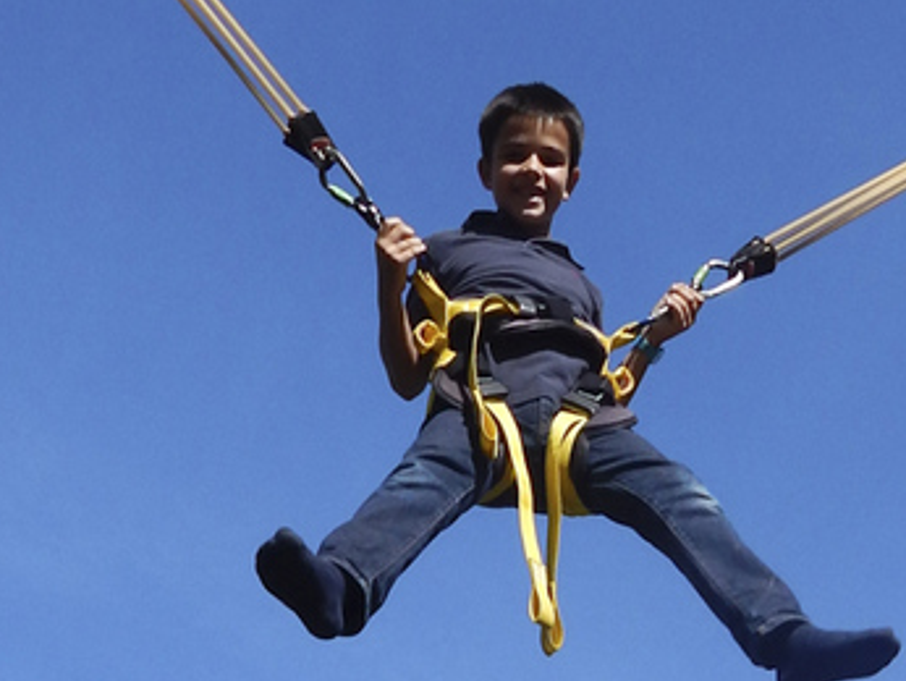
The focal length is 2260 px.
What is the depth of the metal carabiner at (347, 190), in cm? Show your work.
Endpoints: (323, 157), (380, 231)
True size ≈ 17.8 cm
Apparent size = √((380 − 323)² + (231 − 157)²) = 93 px
Depth = focal length × true size / apparent size = 2260 × 17.8 / 93 = 432.6 cm
